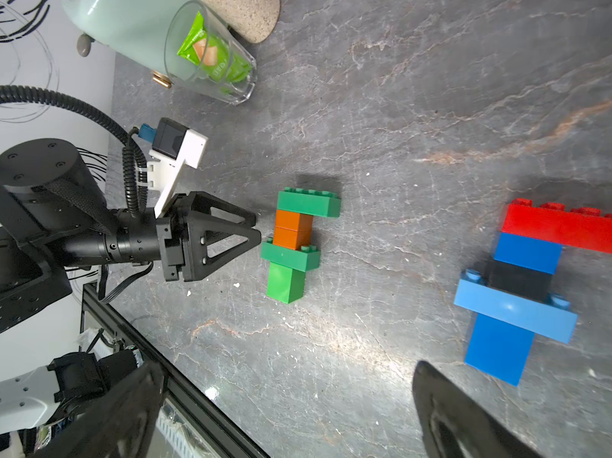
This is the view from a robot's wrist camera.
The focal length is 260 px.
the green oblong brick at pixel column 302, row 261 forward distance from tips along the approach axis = 167 mm
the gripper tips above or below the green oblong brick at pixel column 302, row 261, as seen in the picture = below
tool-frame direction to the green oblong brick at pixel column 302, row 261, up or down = down
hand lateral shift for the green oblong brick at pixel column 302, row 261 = 15 mm right
